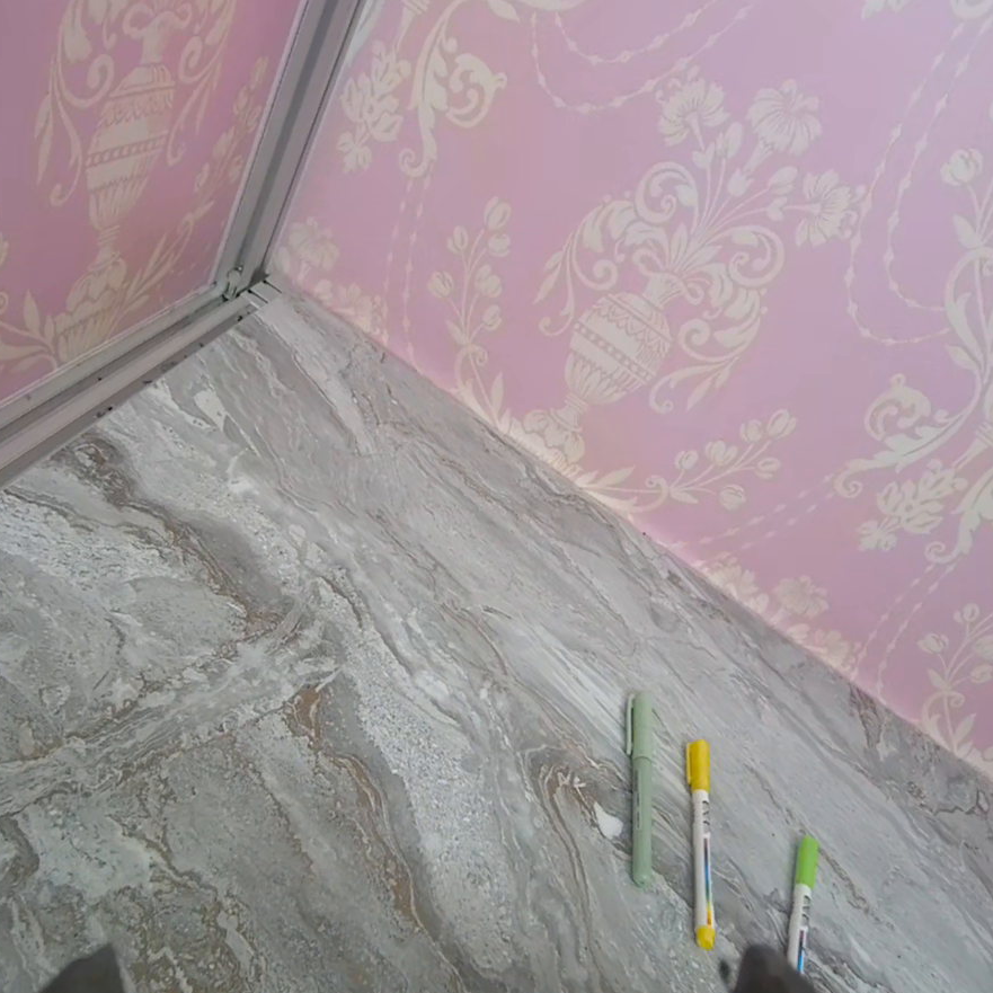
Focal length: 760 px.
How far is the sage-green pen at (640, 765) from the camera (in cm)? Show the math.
Physical span ≈ 12.7 cm
Opposite edges: (638, 693), (644, 886)
Apparent span = √((644 − 638)² + (886 − 693)²) = 193 px
Depth = focal length × physical span ÷ apparent span = 760 × 12.7 ÷ 193 = 50.0 cm
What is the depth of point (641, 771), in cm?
48.3
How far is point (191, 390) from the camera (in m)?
0.519
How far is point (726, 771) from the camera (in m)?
0.543
